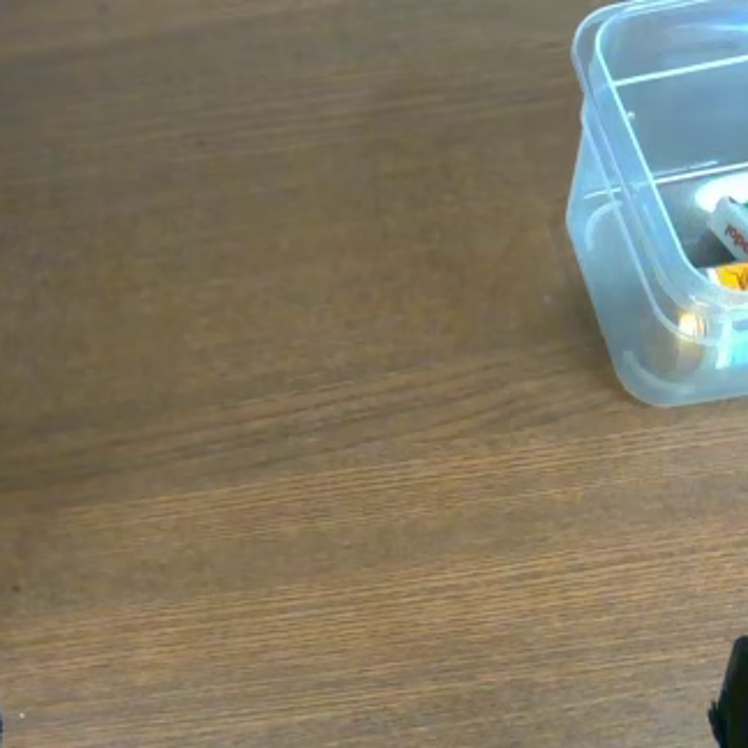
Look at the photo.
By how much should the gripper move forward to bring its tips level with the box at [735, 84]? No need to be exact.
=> 27 centimetres.
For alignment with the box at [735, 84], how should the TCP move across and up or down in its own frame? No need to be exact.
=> 15 centimetres right, 6 centimetres up.
